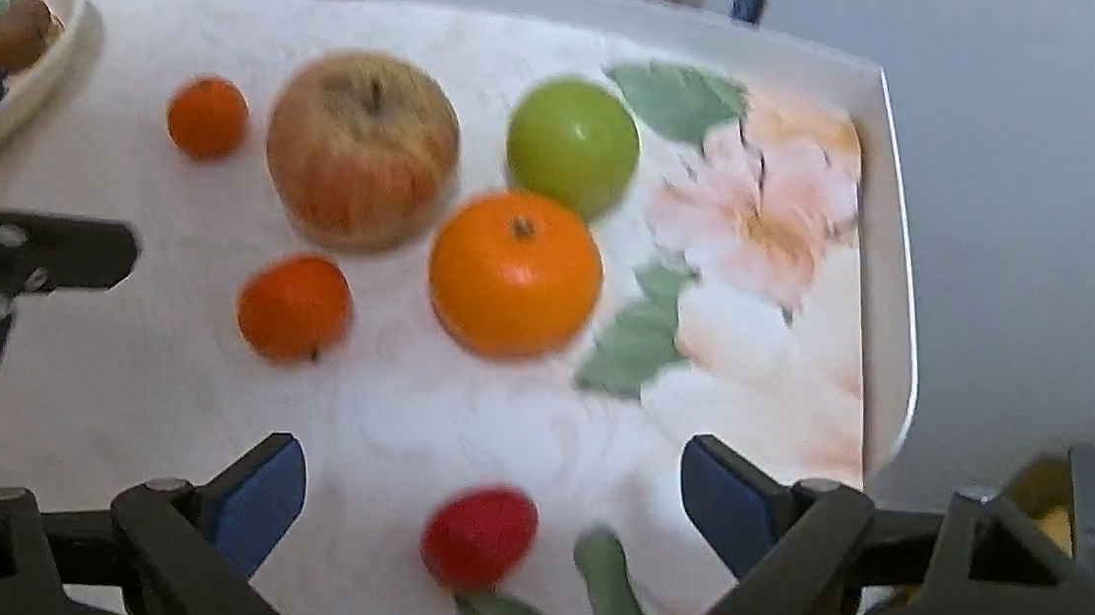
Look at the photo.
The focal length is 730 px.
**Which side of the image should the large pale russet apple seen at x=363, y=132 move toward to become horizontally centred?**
right

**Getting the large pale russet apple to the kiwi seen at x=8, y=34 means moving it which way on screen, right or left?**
left

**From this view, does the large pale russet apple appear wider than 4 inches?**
no

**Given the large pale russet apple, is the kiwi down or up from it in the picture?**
up

